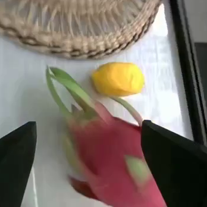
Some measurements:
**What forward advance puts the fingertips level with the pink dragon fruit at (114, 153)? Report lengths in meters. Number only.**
0.049

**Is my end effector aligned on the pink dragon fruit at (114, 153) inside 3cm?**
No.

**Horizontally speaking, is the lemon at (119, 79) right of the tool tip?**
Yes.

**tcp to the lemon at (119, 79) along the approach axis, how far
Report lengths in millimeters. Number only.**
126

